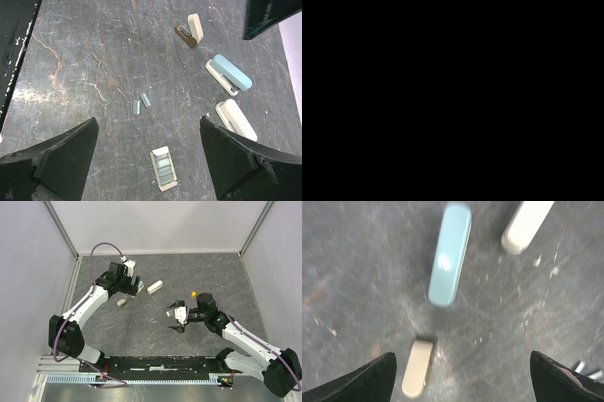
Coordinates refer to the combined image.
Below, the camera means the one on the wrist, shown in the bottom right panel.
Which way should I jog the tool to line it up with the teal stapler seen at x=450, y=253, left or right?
Left, I think.
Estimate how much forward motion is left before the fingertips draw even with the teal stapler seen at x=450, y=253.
126 mm or so.
